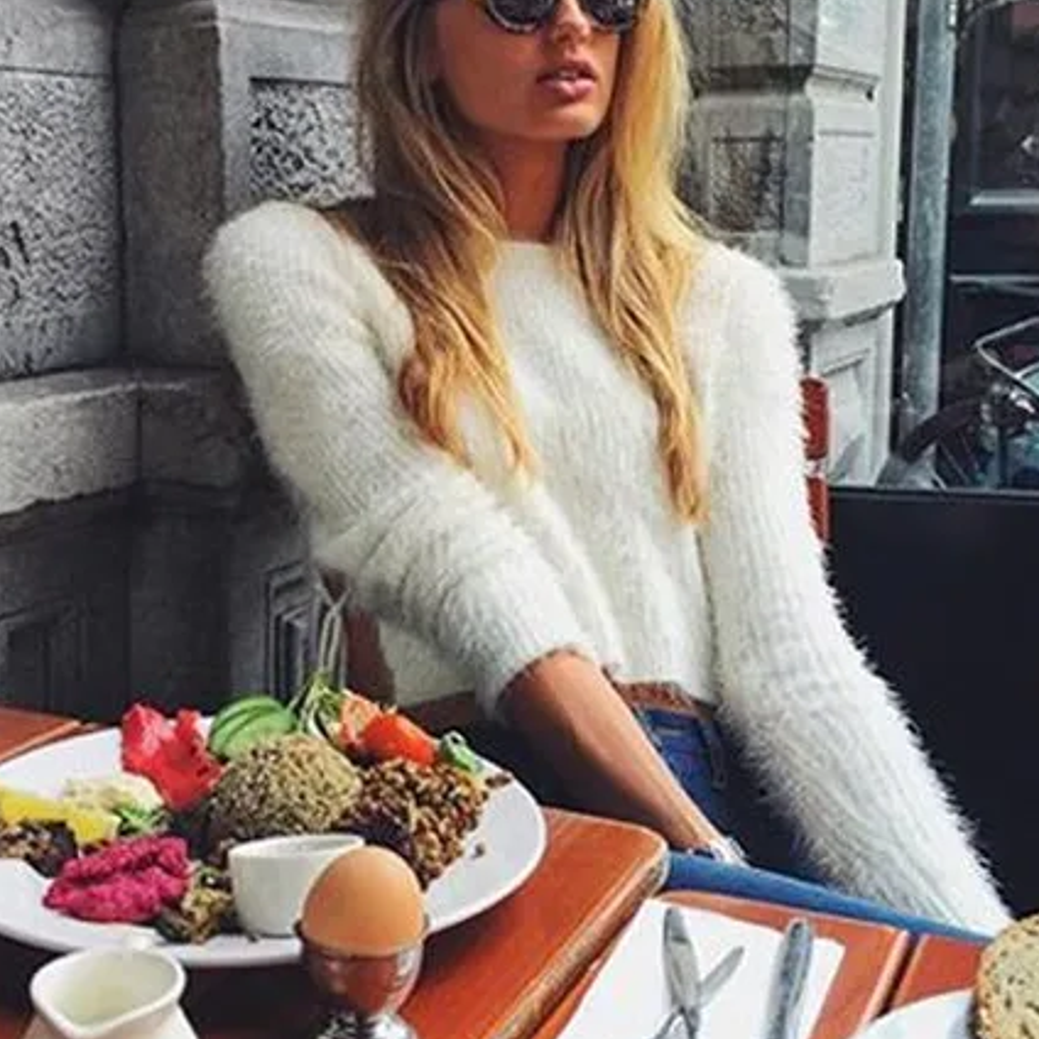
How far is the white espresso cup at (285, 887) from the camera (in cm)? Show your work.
Edge pixels: (234, 846), (361, 845)
Actual span ≈ 6.8 cm
Apparent span = √((361 − 234)² + (846 − 845)²) = 127 px
Focal length ≈ 1740 px
Distance from the camera = focal length × actual span / apparent span = 1740 × 6.8 / 127 = 93.2 cm
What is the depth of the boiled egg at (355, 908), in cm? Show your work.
Edge pixels: (299, 919), (427, 918)
Actual span ≈ 6.1 cm
Apparent span = √((427 − 299)² + (919 − 918)²) = 128 px
Distance from the camera = focal length × actual span / apparent span = 1740 × 6.1 / 128 = 82.9 cm
